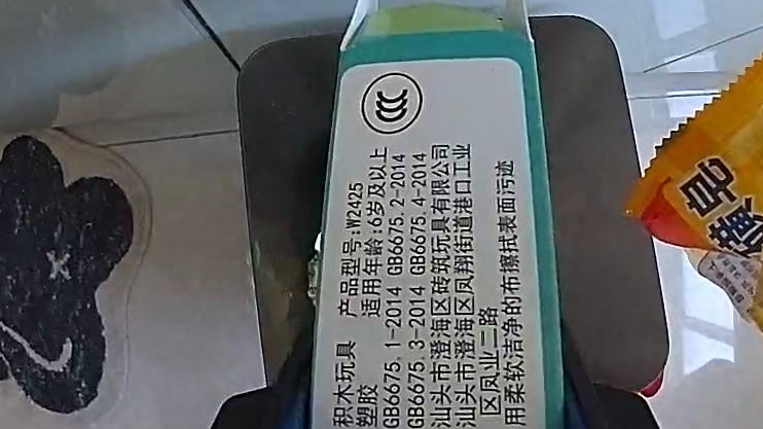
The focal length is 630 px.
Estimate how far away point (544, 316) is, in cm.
9.8
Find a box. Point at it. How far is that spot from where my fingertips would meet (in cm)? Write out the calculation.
Where the fingertips would meet: at (437, 345), depth ≈ 13.1 cm
Box: at (433, 322), depth ≈ 9.7 cm
Ahead = object depth − fingertip depth = 9.7 − 13.1 = -3.4 cm
Right of the fingertips ≈ -0.1 cm
Down from the fingertips ≈ -1.3 cm
Straight-line distance = √(ahead² + right² + down²) = √((-3.4)² + (-0.1)² + (-1.3)²) = 3.6 cm
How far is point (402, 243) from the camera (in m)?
0.105
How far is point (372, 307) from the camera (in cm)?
9.9
